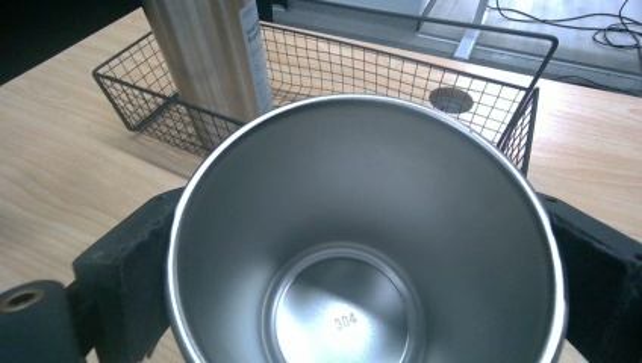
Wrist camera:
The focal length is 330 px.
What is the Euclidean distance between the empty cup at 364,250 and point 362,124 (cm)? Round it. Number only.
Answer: 5
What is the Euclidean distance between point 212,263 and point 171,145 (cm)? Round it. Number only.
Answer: 31
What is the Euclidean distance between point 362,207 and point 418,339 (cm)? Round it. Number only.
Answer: 4
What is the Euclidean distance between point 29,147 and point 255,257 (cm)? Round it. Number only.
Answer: 41
